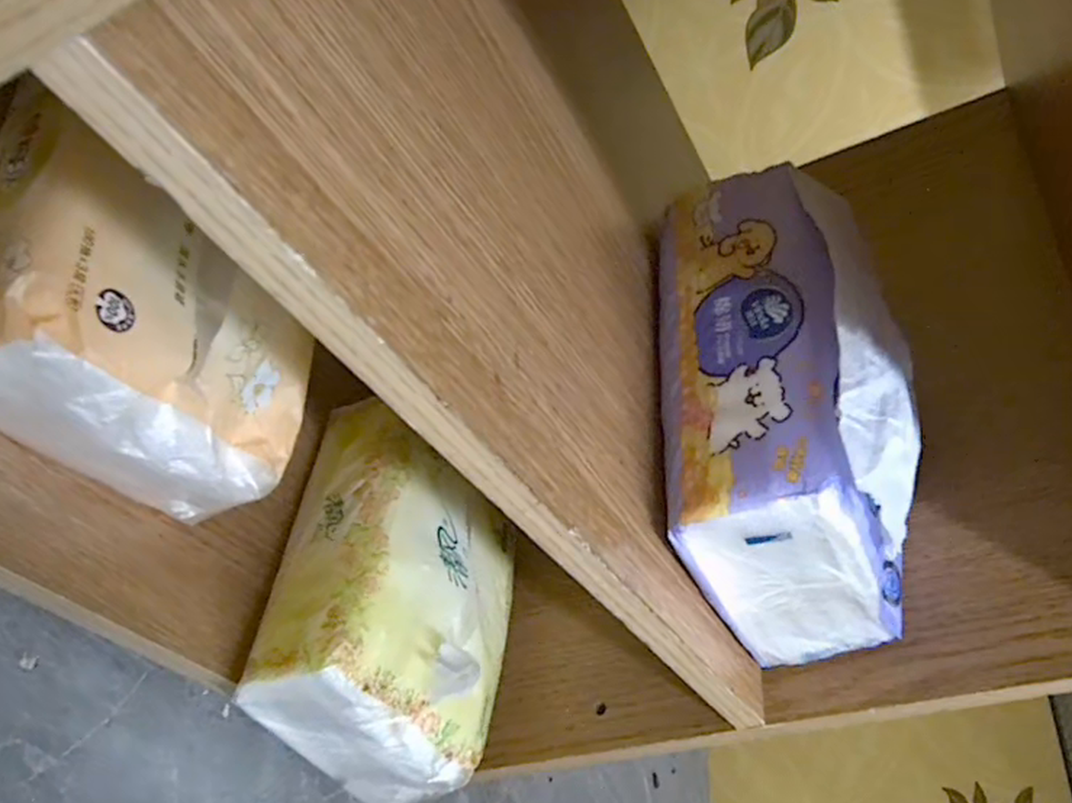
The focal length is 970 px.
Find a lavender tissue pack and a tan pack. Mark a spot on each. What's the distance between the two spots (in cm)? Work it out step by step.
Lavender tissue pack: at (792, 435), depth ~ 28.6 cm
Tan pack: at (105, 338), depth ~ 25.6 cm
Difference across the image ~ 18.9 cm
Depth difference = 28.6 - 25.6 = 3.0 cm
Straight-line distance = sqrt(difference across the image**2 + depth difference**2) = sqrt(18.9**2 + 3.0**2) = 19.1 cm
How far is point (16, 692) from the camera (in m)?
0.285
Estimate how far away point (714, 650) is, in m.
0.327
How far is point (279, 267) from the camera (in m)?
0.173
